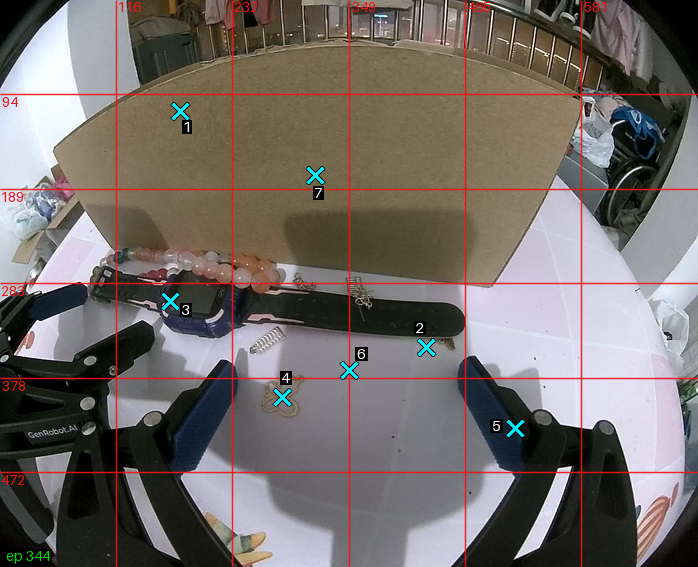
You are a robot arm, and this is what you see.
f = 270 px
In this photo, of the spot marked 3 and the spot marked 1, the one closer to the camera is the spot marked 1.
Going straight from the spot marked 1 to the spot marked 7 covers 6.2 cm.
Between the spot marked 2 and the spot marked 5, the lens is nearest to the spot marked 5.
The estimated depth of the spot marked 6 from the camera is 11.1 cm.
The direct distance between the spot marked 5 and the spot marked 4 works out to 8.8 cm.
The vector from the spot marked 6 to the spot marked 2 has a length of 3.8 cm.
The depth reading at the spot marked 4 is 10.3 cm.
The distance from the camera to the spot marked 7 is 9.3 cm.
